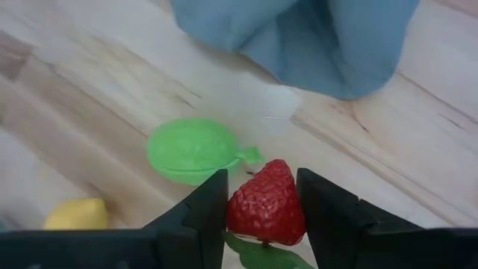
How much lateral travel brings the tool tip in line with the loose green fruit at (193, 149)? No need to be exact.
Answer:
4 centimeters left
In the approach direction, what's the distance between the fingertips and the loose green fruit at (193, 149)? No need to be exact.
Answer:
5 centimeters
